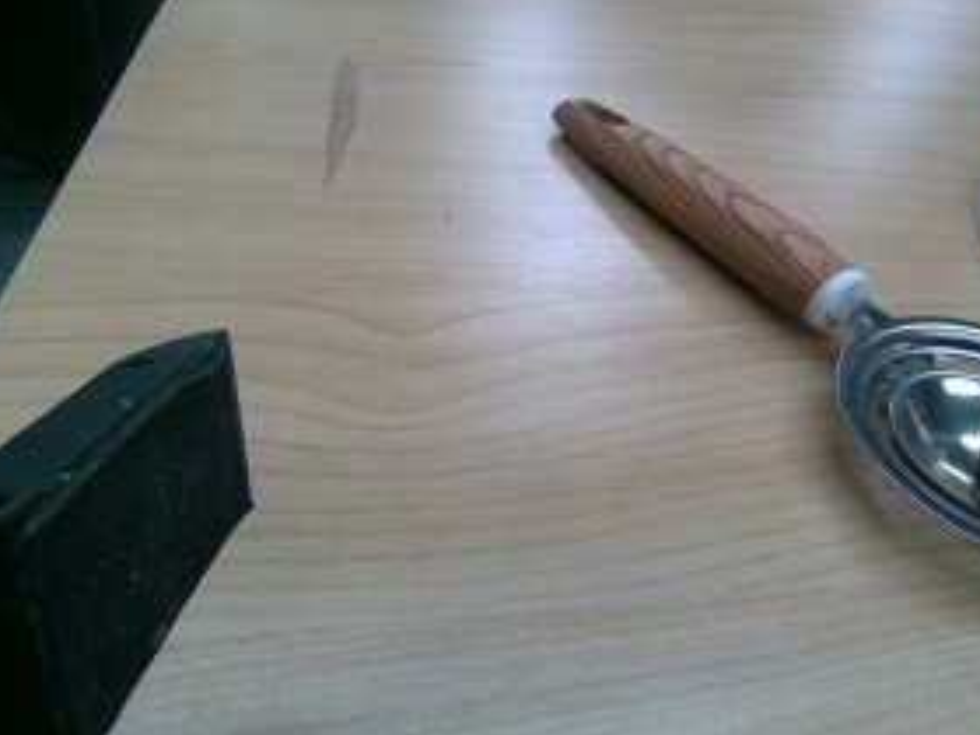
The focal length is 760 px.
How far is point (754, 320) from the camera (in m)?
0.200
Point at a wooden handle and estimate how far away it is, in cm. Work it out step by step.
Location: (708, 208)
Endpoints: (680, 228), (720, 175)
Apparent size = sqrt((720 - 680)^2 + (228 - 175)^2) = 66 px
True size: about 1.8 cm
Depth = focal length * true size / apparent size = 760 * 1.8 / 66 = 20.7 cm
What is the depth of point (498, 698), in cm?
12.1
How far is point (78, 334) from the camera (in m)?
0.166
